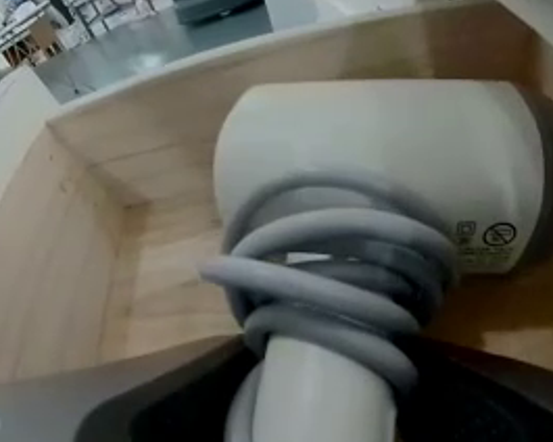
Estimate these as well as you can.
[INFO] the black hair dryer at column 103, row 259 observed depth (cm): Black hair dryer not visible
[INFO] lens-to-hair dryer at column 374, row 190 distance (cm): 8
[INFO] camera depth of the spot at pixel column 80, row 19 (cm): 306
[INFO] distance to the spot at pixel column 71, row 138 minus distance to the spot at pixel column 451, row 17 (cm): 5
